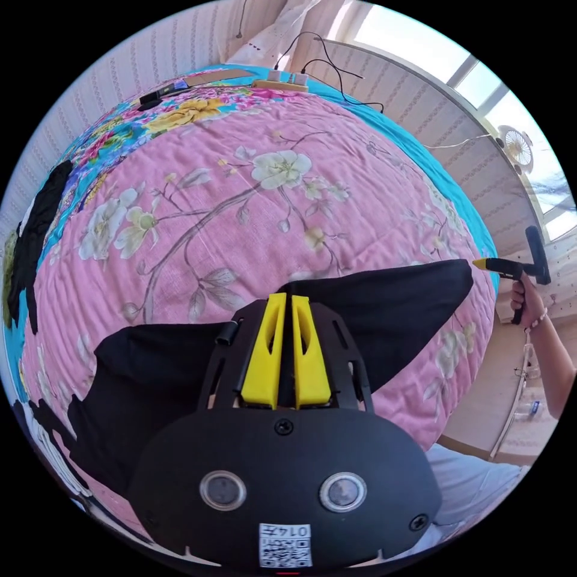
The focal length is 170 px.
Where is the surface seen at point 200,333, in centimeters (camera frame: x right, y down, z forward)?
(-14.8, 6.6, 24.4)

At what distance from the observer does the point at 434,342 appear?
324 millimetres

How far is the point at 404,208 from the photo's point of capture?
0.406 meters

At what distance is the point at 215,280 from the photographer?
0.266 m

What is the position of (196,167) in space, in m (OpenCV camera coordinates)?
(-0.223, -0.289, 0.289)

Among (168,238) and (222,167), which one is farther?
(222,167)

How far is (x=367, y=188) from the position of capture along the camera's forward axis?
0.381 meters

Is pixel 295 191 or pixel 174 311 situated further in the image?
pixel 295 191

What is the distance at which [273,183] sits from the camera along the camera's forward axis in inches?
12.54

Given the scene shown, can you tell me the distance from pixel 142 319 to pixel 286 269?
0.277 m

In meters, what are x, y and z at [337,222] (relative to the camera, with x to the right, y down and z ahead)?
(0.096, -0.148, 0.335)

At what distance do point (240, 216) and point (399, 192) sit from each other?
0.490 meters

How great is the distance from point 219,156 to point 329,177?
0.275m

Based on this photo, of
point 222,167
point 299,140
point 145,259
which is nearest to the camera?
point 145,259

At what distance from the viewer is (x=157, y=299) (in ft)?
0.774

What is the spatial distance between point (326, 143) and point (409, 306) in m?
0.509

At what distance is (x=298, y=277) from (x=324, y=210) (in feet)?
0.542

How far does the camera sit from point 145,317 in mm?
226

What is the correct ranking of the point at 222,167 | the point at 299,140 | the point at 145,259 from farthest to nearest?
the point at 299,140, the point at 222,167, the point at 145,259

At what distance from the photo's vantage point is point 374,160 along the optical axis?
1.384 ft

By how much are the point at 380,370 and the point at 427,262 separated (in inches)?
12.48

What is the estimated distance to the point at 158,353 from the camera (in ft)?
0.714
